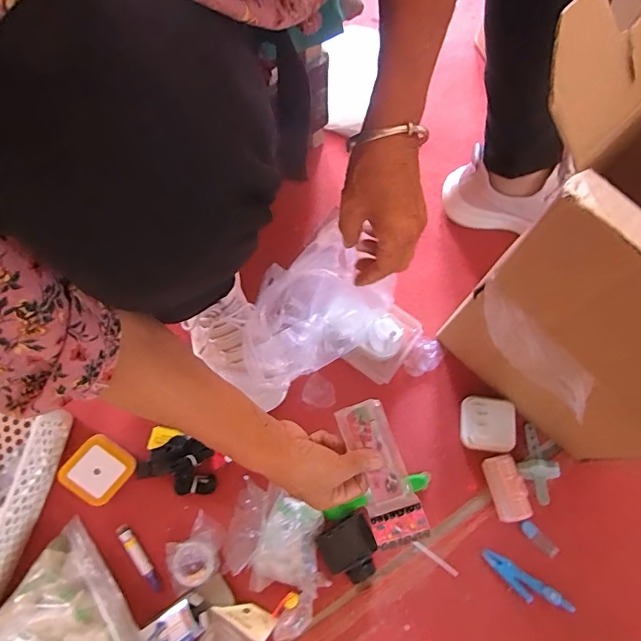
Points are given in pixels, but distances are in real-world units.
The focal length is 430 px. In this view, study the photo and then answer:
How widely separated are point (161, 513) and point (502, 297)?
444mm

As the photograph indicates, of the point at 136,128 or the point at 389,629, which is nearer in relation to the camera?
the point at 136,128

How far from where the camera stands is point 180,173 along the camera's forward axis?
0.445 m

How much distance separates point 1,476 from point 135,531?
7.10 inches

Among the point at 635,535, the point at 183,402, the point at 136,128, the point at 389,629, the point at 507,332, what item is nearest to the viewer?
the point at 183,402

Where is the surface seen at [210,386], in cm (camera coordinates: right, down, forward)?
(-9.1, 5.5, 35.7)

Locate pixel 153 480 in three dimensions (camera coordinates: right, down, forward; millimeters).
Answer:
(-200, 192, 521)

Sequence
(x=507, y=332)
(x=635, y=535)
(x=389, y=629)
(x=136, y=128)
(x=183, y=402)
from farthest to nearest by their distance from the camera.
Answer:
(x=635, y=535) > (x=389, y=629) > (x=136, y=128) > (x=507, y=332) > (x=183, y=402)

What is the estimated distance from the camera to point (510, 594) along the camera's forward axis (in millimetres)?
506

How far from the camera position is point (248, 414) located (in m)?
0.371

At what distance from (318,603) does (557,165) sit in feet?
1.926

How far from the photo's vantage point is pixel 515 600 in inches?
19.85

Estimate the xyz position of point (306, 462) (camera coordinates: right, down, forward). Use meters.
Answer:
(-0.012, 0.122, 0.371)

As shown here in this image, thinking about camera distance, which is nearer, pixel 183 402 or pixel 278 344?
pixel 183 402

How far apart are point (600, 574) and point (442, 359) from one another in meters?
0.331

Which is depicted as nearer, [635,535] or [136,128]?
[136,128]

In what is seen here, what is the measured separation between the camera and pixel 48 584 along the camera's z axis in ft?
1.488

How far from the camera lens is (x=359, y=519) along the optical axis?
1.628 feet

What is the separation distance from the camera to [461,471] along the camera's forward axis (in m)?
0.534

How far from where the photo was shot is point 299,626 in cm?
46.2

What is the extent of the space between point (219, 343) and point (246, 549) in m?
0.238

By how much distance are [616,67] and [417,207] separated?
0.136 m

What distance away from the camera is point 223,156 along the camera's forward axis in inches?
17.45
